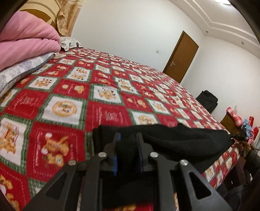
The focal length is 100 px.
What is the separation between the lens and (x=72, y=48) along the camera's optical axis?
74.1cm

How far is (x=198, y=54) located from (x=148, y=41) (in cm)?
191.8

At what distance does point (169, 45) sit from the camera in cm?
209.7

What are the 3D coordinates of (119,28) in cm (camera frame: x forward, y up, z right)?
(161.2, 177.3, -16.1)

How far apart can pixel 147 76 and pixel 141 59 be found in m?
1.762

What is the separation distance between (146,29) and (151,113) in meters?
2.428

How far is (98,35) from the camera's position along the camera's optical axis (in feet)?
5.229

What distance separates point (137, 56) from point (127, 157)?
248.6 cm

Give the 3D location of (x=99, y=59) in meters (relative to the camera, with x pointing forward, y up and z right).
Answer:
(0.644, 0.378, -0.203)

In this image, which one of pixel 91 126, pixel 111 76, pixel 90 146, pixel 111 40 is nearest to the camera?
pixel 90 146

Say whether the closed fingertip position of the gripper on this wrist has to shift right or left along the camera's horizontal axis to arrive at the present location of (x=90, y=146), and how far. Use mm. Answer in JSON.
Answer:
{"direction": "left", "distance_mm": 56}

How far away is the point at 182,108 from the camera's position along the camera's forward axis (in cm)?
50.4

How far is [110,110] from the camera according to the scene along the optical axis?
0.225 metres

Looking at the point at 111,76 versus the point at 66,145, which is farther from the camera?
the point at 111,76

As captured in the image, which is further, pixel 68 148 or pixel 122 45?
pixel 122 45

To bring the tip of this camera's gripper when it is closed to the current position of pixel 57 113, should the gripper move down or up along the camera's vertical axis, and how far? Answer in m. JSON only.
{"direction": "up", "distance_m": 0.030}

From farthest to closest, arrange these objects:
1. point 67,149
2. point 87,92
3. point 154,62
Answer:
1. point 154,62
2. point 87,92
3. point 67,149

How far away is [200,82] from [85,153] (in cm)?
326.3

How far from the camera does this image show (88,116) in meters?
0.183

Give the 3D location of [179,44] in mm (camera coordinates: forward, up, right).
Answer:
(2040, 1885, 1484)

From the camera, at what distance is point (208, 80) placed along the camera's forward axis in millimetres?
2045

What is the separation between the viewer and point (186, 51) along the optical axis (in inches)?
87.07

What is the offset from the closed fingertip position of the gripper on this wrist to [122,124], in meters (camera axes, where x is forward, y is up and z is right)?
(0.074, 0.006, -0.009)

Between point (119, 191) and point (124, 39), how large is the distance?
7.893ft

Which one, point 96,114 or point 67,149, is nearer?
point 67,149

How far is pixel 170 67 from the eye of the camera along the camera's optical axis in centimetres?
249.9

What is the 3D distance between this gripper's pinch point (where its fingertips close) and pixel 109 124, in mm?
70
